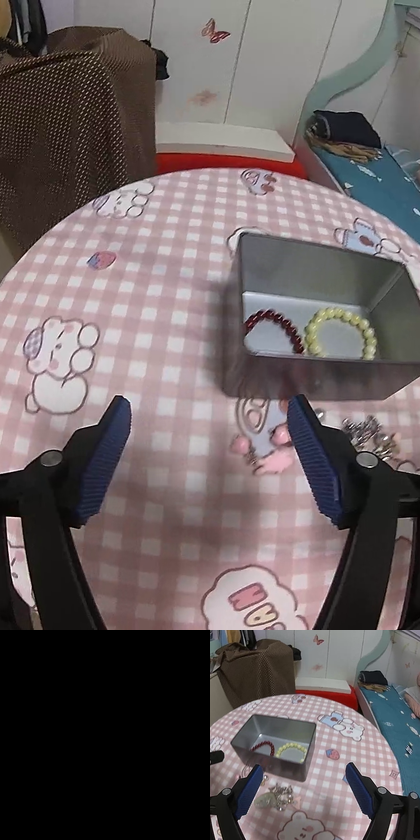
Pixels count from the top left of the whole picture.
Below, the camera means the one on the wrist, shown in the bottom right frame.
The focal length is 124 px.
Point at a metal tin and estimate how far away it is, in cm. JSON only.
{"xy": [273, 741], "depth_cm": 29.4}
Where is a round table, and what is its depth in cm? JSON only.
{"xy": [365, 761], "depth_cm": 24.8}
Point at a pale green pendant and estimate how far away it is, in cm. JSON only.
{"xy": [264, 801], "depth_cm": 19.1}
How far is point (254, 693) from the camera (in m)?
0.841
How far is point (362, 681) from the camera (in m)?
1.168
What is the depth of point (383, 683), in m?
1.075
